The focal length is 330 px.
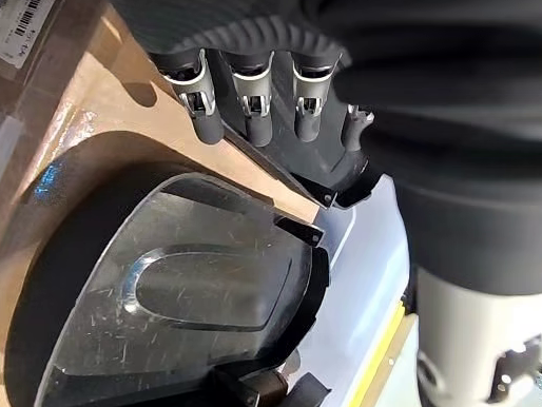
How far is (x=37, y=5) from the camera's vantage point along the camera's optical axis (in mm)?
171

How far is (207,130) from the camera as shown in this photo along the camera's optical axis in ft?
0.564

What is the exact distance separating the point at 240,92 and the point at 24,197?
4.22 inches

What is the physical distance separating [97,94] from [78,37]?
26 millimetres

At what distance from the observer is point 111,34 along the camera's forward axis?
0.505ft

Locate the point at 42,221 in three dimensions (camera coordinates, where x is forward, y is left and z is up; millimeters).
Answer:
(154, 105, -9)

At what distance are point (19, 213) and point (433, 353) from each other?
16.8 centimetres

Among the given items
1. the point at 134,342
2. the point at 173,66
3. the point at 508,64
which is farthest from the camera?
the point at 134,342

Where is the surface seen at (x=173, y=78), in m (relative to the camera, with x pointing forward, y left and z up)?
(0.133, 0.039, 0.050)

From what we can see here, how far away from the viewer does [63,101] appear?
0.149 metres

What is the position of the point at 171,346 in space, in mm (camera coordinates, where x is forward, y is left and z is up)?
(244, 73, -106)

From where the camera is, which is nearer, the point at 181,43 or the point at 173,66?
the point at 181,43

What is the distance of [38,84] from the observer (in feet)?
0.517

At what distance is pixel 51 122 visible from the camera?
148 millimetres

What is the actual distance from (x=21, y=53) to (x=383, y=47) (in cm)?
19.1

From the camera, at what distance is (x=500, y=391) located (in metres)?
0.065

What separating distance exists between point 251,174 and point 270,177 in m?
0.026

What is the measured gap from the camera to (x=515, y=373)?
6.3 centimetres

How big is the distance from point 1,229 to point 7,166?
0.030m

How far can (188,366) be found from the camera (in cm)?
26.5

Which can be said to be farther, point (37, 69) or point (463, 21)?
point (37, 69)

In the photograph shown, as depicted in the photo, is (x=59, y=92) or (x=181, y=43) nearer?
(x=181, y=43)

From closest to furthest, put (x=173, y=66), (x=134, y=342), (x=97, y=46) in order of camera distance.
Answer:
1. (x=173, y=66)
2. (x=97, y=46)
3. (x=134, y=342)
